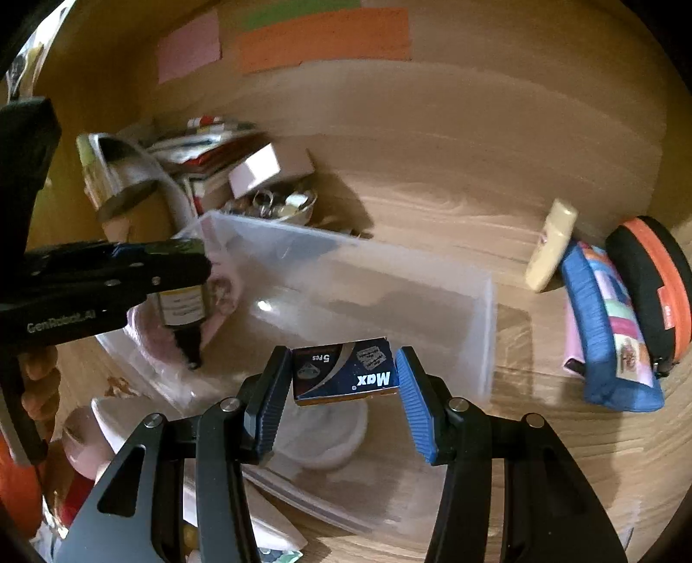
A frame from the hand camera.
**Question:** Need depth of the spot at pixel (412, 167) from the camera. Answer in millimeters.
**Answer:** Roughly 262 mm.

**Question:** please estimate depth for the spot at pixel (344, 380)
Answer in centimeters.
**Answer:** Roughly 11.2 cm.

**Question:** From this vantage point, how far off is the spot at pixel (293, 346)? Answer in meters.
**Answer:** Roughly 0.211 m.

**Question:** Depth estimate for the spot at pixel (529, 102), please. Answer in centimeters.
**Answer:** Roughly 16.1 cm.

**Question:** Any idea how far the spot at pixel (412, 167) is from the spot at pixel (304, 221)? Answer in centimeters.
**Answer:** Roughly 13.3 cm.

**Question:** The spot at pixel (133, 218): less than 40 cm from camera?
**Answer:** Yes.

